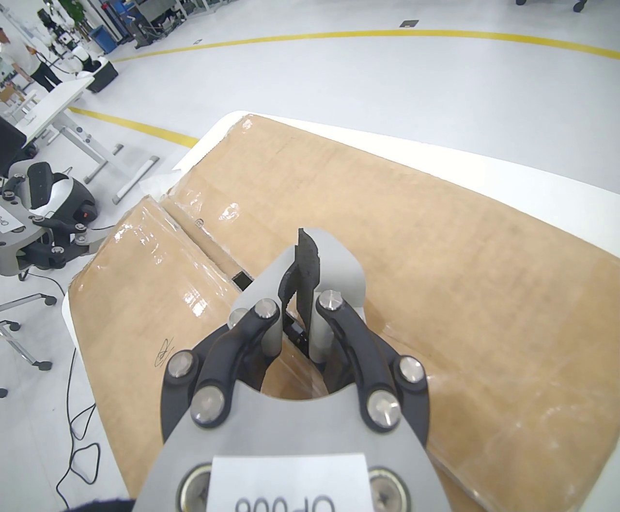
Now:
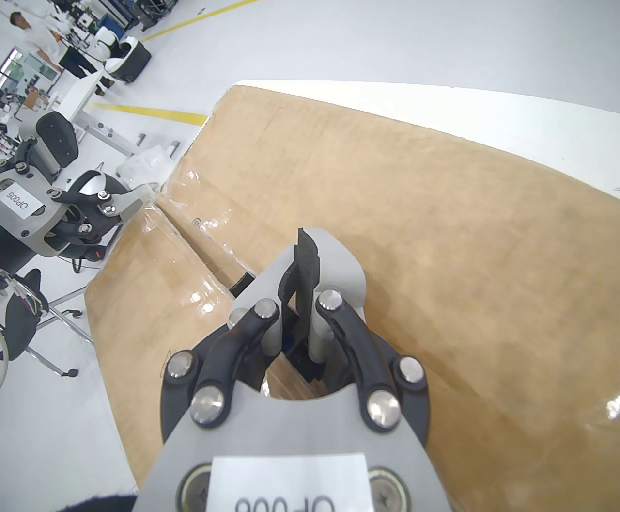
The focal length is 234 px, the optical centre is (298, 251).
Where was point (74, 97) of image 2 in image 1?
[55, 100]
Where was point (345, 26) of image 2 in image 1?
[331, 79]
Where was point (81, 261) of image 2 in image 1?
[29, 269]
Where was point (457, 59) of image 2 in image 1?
[424, 120]
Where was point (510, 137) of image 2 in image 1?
[467, 186]
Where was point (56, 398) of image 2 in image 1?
out of view
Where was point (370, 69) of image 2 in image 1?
[350, 118]
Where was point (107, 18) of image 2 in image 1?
[102, 30]
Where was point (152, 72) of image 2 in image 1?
[141, 87]
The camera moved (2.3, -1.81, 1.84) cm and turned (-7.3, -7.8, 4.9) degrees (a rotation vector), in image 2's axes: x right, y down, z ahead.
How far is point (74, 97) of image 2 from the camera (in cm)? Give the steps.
Match in image 1: (55, 100)
Lens distortion: too large to triangulate
Estimated depth ≈ 140.5 cm
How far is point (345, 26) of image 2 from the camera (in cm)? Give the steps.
Match in image 1: (331, 79)
Lens distortion: too large to triangulate
Estimated depth ≈ 133.3 cm
